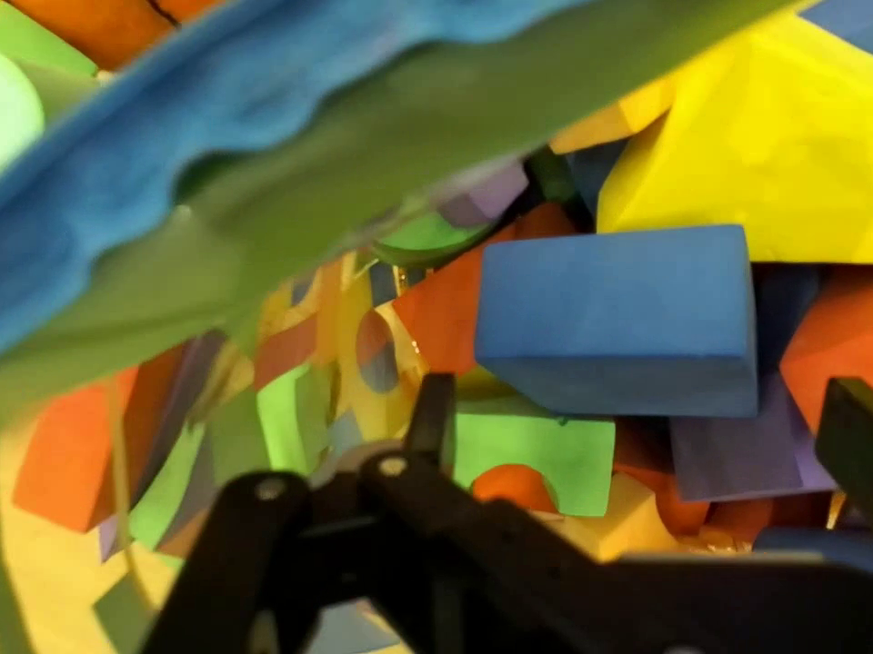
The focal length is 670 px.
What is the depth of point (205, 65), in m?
0.06
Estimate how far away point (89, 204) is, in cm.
6.4
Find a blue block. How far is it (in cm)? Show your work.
Pixel: (616, 296)
Edge pixels: (476, 321), (755, 321)
Span in pixels = 755 - 476 = 279 px
Physical span ≈ 7.7 cm
Depth = focal length × physical span / span in pixels = 670 × 7.7 / 279 = 18.5 cm
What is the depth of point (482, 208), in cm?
20.1
